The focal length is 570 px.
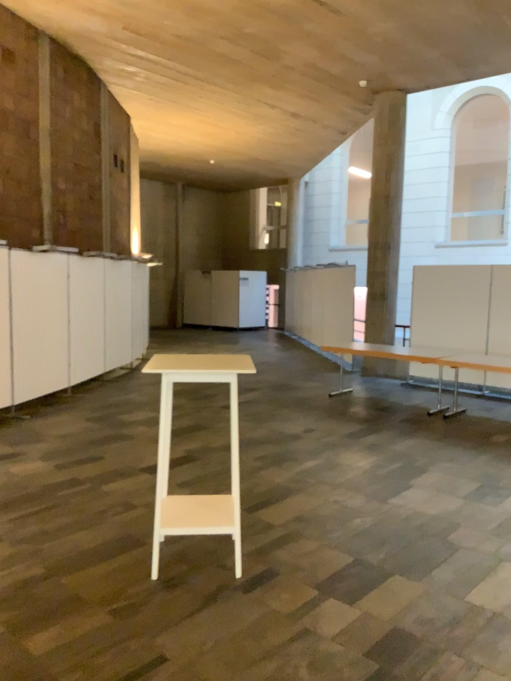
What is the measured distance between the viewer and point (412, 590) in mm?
3055

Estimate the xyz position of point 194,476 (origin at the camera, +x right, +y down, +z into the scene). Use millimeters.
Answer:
(-477, 1137, 4531)

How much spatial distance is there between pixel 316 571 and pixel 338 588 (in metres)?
0.19

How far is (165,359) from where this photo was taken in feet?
10.4

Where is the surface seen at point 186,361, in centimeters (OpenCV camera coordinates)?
(-38, 16, 319)

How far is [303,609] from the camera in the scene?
2863 mm

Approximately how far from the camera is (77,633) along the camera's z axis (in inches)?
104

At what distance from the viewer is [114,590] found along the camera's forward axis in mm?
2992

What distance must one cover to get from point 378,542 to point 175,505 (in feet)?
4.25

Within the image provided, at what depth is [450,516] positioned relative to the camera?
401 centimetres

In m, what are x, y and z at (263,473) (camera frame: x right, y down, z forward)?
(0.08, 1.17, 4.77)

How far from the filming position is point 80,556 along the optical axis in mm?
3352

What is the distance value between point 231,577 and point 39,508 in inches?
64.0

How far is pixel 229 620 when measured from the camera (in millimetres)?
2764

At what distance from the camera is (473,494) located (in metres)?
4.39
